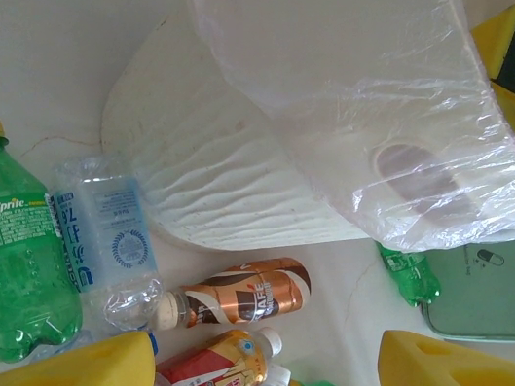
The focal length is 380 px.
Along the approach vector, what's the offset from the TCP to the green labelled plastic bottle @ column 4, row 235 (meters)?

Approximately 0.128 meters

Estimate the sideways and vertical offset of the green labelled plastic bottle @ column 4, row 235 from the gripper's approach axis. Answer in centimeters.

Left by 15.6 centimeters, down by 4.2 centimeters

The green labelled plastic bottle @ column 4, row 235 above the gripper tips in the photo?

Yes

